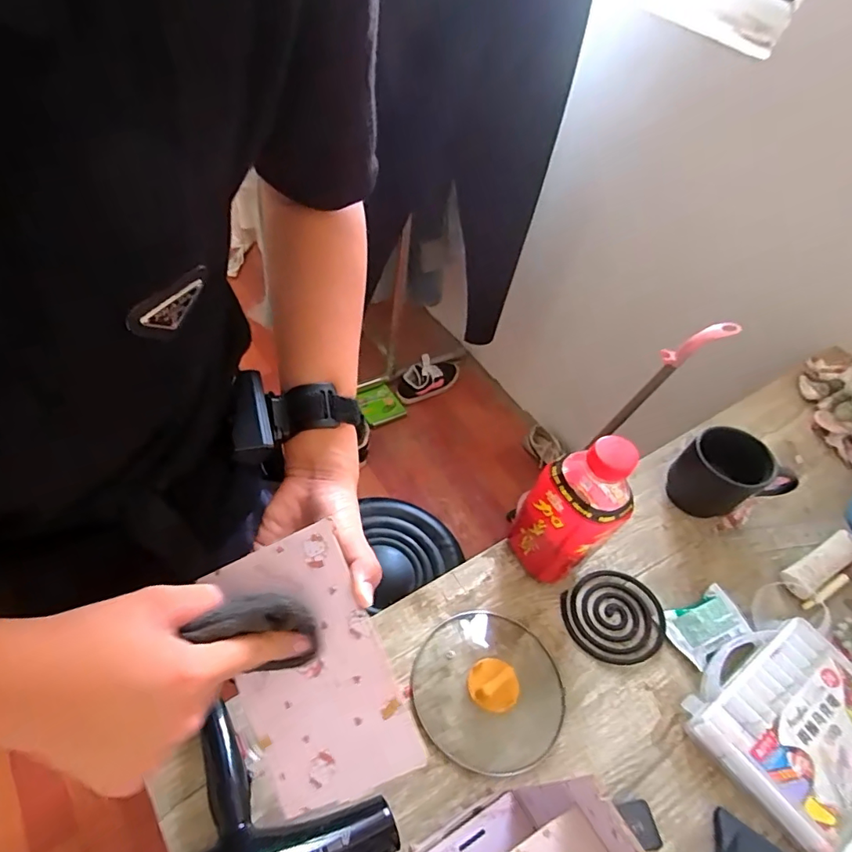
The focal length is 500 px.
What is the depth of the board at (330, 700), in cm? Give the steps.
Endpoints: (253, 551), (359, 800)
Physical size ≈ 17.0 cm
Size in pixels = √((359 - 253)² + (800 - 551)²) = 271 px
Distance from the camera = focal length × physical size / size in pixels = 500 × 17.0 / 271 = 31.4 cm
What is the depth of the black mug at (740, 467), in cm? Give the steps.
Endpoints: (665, 479), (798, 479)
Physical size ≈ 17.1 cm
Size in pixels = 798 - 665 = 133 px
Distance from the camera = focal length × physical size / size in pixels = 500 × 17.1 / 133 = 64.3 cm
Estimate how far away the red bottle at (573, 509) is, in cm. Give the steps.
Endpoints: (515, 557), (636, 446)
Physical size ≈ 17.6 cm
Size in pixels = √((636 - 515)² + (557 - 446)²) = 164 px
Distance from the camera = focal length × physical size / size in pixels = 500 × 17.6 / 164 = 53.7 cm
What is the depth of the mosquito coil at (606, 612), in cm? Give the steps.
Endpoints: (561, 618), (665, 618)
Physical size ≈ 12.2 cm
Size in pixels = 665 - 561 = 104 px
Distance from the camera = focal length × physical size / size in pixels = 500 × 12.2 / 104 = 58.7 cm
